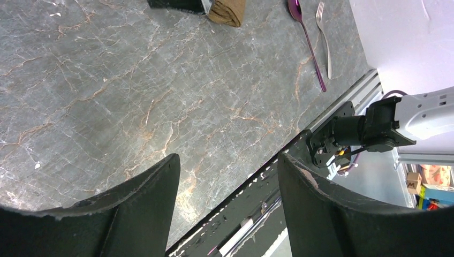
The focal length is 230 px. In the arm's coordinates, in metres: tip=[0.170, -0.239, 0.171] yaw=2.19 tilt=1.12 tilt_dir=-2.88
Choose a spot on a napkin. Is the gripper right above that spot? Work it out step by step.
Napkin: pixel (227, 12)
Where the gripper would land: (151, 158)
Error right in the picture ≈ 0.083 m
Error up in the picture ≈ 0.197 m
Picture right, in the arm's axes = (cos(yaw), sin(yaw)) = (cos(2.19), sin(2.19)) = (-0.580, 0.814)
Picture up, in the arm's axes = (-sin(yaw), cos(yaw)) = (-0.814, -0.580)
Move = error right · picture right + error up · picture up = 0.083 · (-0.580, 0.814) + 0.197 · (-0.814, -0.580) = (-0.208, -0.047) m
Target = tip + move = (0.170, -0.239) + (-0.208, -0.047) = (-0.038, -0.286) m
Distance to move = √((-0.208)² + (-0.047)²) = 0.213 m
Lined up (within 0.02 m)? 0.213 ≥ 0.02, so no
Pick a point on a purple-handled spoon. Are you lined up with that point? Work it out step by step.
Purple-handled spoon: pixel (308, 40)
Where the gripper would land: (151, 158)
Error right in the picture ≈ 0.311 m
Error up in the picture ≈ 0.240 m
Picture right, in the arm's axes = (cos(yaw), sin(yaw)) = (cos(2.19), sin(2.19)) = (-0.580, 0.814)
Picture up, in the arm's axes = (-sin(yaw), cos(yaw)) = (-0.814, -0.580)
Move = error right · picture right + error up · picture up = 0.311 · (-0.580, 0.814) + 0.240 · (-0.814, -0.580) = (-0.376, 0.114) m
Target = tip + move = (0.170, -0.239) + (-0.376, 0.114) = (-0.206, -0.125) m
Distance to move = √((-0.376)² + 0.114²) = 0.393 m
Lined up (within 0.02 m)? 0.393 ≥ 0.02, so no
